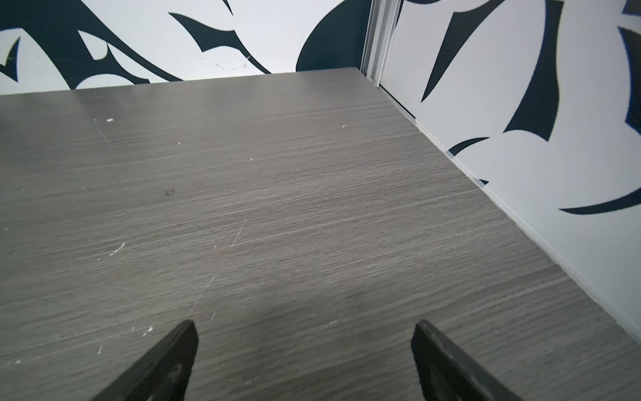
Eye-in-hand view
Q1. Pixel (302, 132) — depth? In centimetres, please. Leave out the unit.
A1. 29

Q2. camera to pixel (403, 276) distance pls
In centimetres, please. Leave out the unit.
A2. 16

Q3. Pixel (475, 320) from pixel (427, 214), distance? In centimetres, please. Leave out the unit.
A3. 8

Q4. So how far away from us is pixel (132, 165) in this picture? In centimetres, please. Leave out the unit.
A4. 24

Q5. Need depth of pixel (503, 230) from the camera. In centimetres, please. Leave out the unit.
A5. 20

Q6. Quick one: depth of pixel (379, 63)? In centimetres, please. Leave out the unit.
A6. 41

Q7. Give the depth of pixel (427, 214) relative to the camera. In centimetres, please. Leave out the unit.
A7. 21

